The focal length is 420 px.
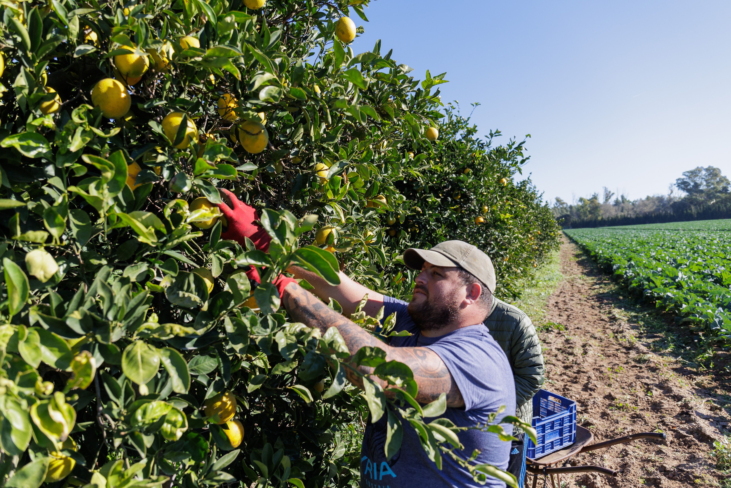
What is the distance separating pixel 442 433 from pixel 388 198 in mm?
1684

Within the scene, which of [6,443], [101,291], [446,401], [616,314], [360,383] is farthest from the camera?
[616,314]

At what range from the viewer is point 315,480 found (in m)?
1.59

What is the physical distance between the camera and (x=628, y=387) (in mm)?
5816

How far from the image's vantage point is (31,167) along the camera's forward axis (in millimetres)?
889

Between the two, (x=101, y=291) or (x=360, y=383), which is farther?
(x=360, y=383)

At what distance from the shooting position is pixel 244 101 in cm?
113

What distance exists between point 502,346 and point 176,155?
7.61ft

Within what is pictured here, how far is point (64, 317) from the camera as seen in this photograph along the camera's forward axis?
0.75 meters

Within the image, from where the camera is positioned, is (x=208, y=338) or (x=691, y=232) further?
(x=691, y=232)

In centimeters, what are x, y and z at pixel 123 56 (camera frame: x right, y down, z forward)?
(-57, -44, 97)

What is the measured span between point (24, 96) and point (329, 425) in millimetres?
1456

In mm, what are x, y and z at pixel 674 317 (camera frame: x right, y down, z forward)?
(6624, 1577, 8914)

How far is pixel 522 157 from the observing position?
713 cm

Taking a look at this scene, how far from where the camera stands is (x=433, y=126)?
2215 mm

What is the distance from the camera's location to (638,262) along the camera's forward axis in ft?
46.3

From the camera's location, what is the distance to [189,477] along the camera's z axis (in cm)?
97

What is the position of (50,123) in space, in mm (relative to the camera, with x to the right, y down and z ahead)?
(-629, -242, 833)

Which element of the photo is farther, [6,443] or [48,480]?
[48,480]

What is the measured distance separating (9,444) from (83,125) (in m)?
0.61

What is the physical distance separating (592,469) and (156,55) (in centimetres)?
336

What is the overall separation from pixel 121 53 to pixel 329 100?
61 centimetres

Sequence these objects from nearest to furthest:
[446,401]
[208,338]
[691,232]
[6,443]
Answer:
1. [6,443]
2. [208,338]
3. [446,401]
4. [691,232]
